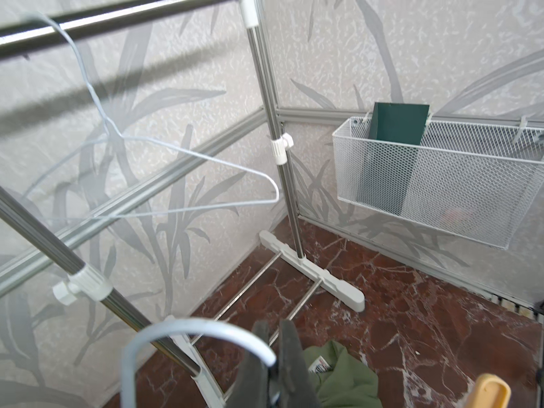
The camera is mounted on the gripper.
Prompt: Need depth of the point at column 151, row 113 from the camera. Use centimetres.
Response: 50.3 cm.

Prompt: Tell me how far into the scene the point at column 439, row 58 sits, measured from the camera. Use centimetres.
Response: 41.5 cm.

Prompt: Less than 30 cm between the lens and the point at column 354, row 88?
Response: No.

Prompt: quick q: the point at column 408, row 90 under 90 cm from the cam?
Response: Yes.

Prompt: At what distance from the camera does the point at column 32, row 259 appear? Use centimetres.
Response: 40.3 cm.

